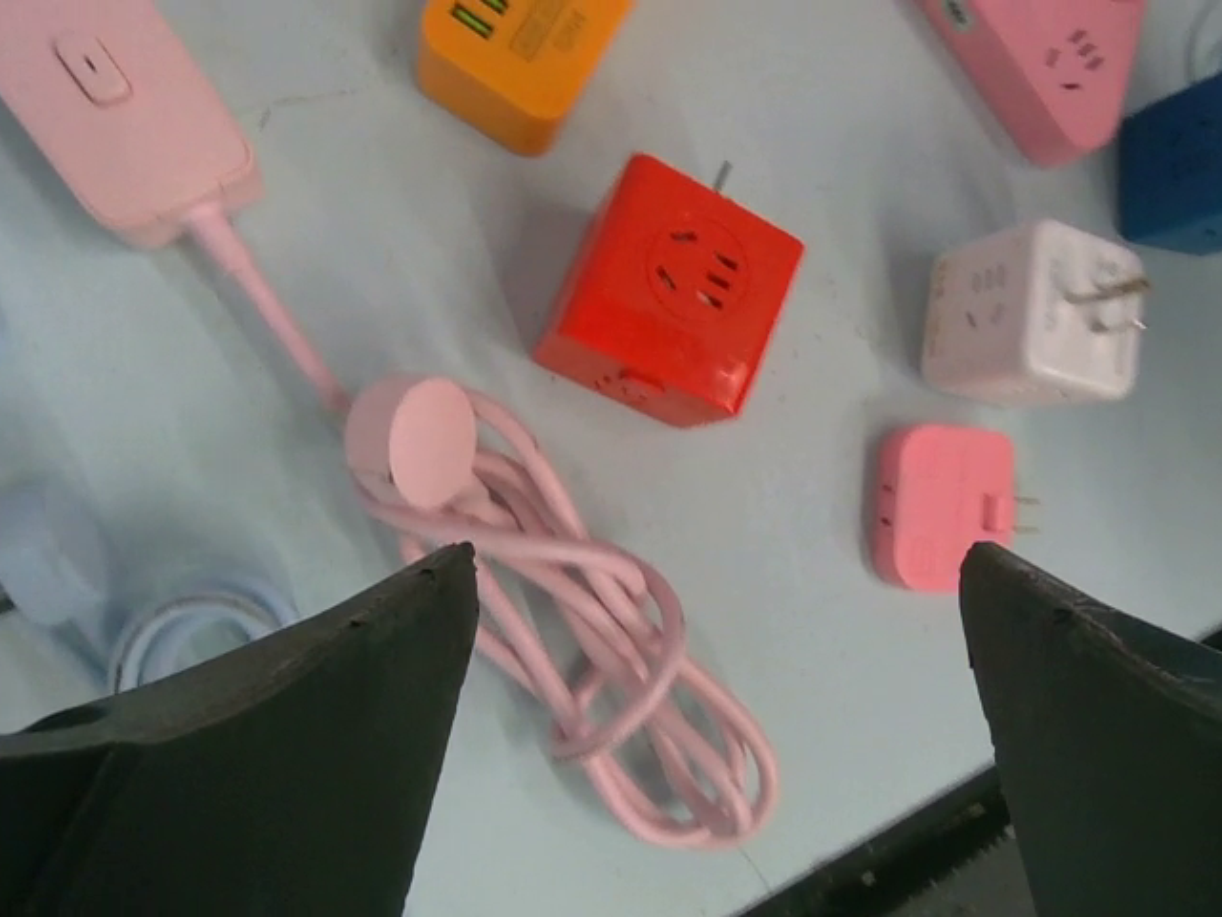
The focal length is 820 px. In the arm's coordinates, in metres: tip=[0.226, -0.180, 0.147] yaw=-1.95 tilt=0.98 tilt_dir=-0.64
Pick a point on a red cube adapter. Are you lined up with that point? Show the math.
Red cube adapter: pixel (676, 285)
Going straight down, the gripper lands at: (600, 543)
Error right in the picture ≈ 0.017 m
Error up in the picture ≈ 0.074 m
Picture right, in the arm's axes = (cos(yaw), sin(yaw)) = (cos(-1.95), sin(-1.95)) = (-0.370, -0.929)
Picture up, in the arm's axes = (-sin(yaw), cos(yaw)) = (0.929, -0.370)
Move = error right × picture right + error up × picture up = 0.017 × (-0.370, -0.929) + 0.074 × (0.929, -0.370) = (0.062, -0.043) m
Target = tip + move = (0.226, -0.180) + (0.062, -0.043) = (0.288, -0.223) m
Length of the move = √(0.062² + (-0.043)²) = 0.075 m
Lined up (within 0.02 m)? 0.075 ≥ 0.02, so no
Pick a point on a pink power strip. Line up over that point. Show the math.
Pink power strip: pixel (1043, 52)
Going straight down, the gripper lands at: (600, 543)
Error right in the picture ≈ 0.177 m
Error up in the picture ≈ 0.189 m
Picture right, in the arm's axes = (cos(yaw), sin(yaw)) = (cos(-1.95), sin(-1.95)) = (-0.370, -0.929)
Picture up, in the arm's axes = (-sin(yaw), cos(yaw)) = (0.929, -0.370)
Move = error right × picture right + error up × picture up = 0.177 × (-0.370, -0.929) + 0.189 × (0.929, -0.370) = (0.110, -0.234) m
Target = tip + move = (0.226, -0.180) + (0.110, -0.234) = (0.336, -0.414) m
Length of the move = √(0.110² + (-0.234)²) = 0.259 m
Already lined up (within 0.02 m)? 0.259 ≥ 0.02, so no
